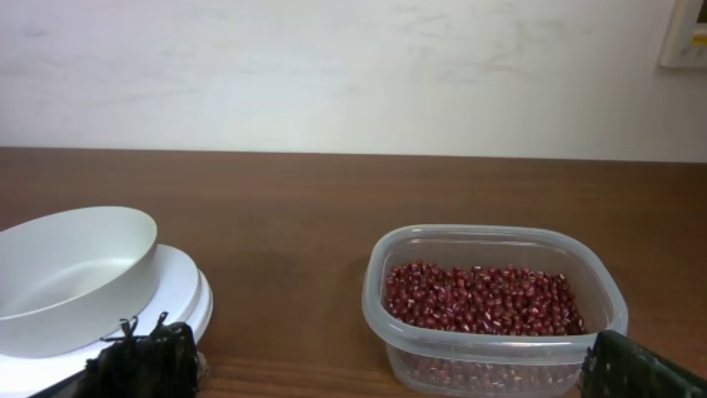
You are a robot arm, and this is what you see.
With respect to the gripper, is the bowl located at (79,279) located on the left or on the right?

Left.

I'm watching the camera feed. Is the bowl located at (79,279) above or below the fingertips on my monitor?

Above.

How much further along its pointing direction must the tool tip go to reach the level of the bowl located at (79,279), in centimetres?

Roughly 18.2 centimetres.

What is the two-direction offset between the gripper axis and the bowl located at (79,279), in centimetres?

Left: 24.6 centimetres, down: 11.5 centimetres.

